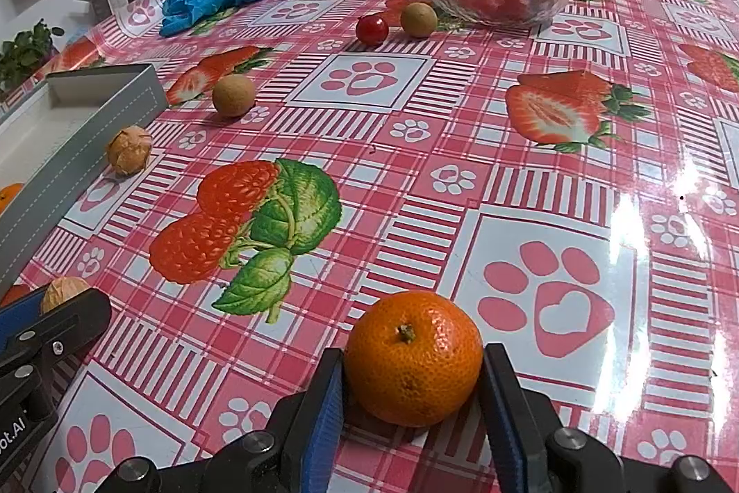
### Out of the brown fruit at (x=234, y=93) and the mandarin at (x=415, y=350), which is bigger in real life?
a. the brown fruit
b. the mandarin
b. the mandarin

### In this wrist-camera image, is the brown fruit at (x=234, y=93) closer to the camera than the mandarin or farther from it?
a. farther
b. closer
a. farther

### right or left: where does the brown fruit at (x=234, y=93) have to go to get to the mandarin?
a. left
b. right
b. right

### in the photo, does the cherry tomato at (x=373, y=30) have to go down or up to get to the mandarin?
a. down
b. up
a. down

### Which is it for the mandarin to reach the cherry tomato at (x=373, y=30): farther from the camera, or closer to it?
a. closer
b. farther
b. farther

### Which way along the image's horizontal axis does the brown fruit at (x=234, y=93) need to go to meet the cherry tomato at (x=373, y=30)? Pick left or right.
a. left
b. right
b. right

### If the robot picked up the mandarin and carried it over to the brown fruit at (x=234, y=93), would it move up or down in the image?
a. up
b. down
a. up

